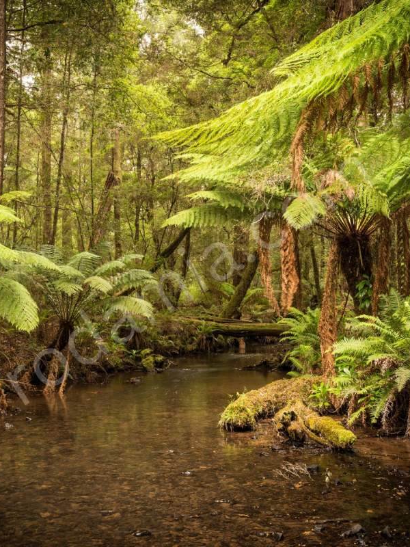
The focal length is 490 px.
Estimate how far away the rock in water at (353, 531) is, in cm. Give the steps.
Edges: (341, 535), (362, 525)
Physical size: about 13.4 cm
Apparent size = sqrt((362 - 341)^2 + (535 - 525)^2) = 23 px
Depth = focal length * physical size / apparent size = 490 * 13.4 / 23 = 285.5 cm
